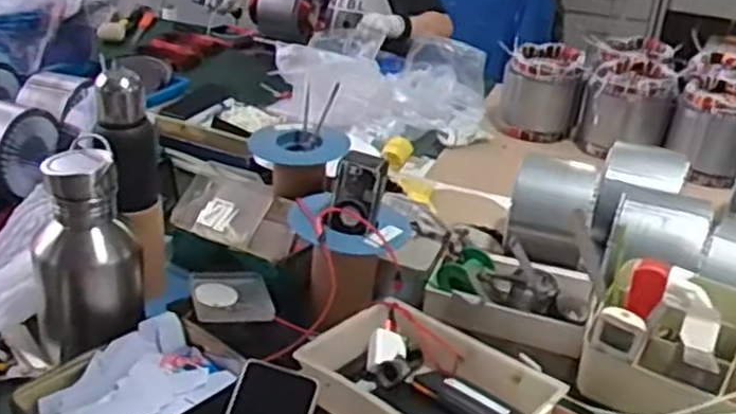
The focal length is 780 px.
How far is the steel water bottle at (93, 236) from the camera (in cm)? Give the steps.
Endpoints: (76, 140), (95, 349)
Physical size ~ 24.4 cm
Size in the image = sqrt((95 - 76)**2 + (349 - 140)**2) = 210 px
Depth = focal length * physical size / size in the image = 780 * 24.4 / 210 = 90.6 cm
